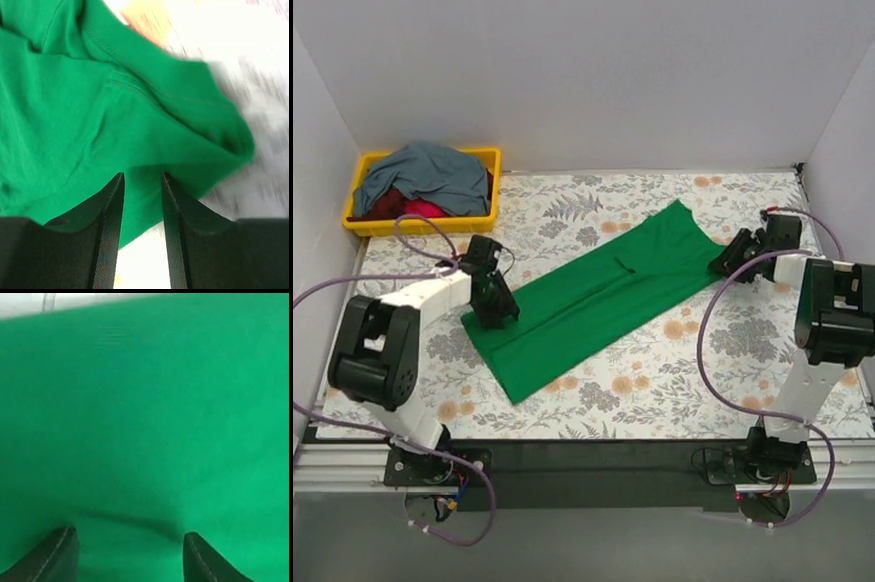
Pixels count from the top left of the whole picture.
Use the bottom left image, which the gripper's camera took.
**Question:** From the camera, how far is the spot at (29, 516)? [mm]
**Answer:** Approximately 142mm.

**Question:** What's the camera depth reading for the spot at (286, 520)? [mm]
**Answer:** Approximately 162mm.

**Question:** Farther one, the spot at (281, 578) or the spot at (186, 449)?
**Answer:** The spot at (281, 578).

**Question:** Compute the depth of the spot at (54, 387) in camera coordinates. [mm]
**Answer:** Approximately 125mm.

**Question:** So how far away from us is the spot at (173, 297) in this picture? [mm]
**Answer:** Approximately 120mm.

**Question:** Tell me the distance between the camera and the spot at (84, 467). [mm]
**Answer:** Approximately 138mm.

**Question:** Straight-line distance, the spot at (84, 467) to the spot at (186, 449)? [mm]
**Answer:** Approximately 28mm.

